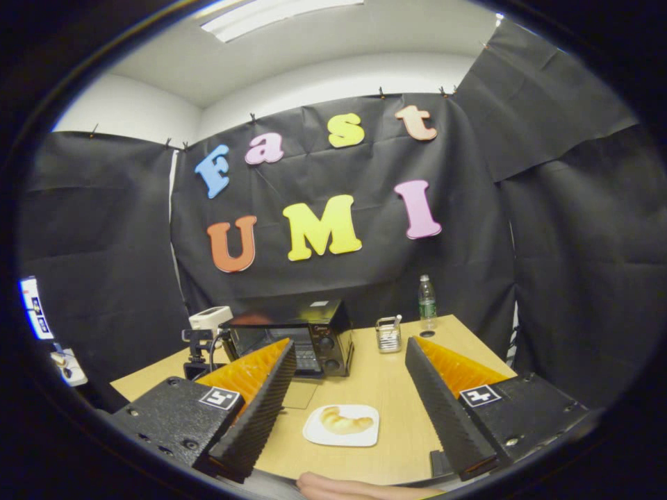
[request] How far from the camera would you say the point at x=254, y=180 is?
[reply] 45.0 in
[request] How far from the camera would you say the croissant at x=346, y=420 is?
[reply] 12.5 in
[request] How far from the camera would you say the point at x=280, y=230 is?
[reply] 43.0 in
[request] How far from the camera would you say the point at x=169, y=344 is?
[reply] 35.7 in
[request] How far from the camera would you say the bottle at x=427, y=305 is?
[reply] 27.9 in
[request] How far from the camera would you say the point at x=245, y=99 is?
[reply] 69.5 in
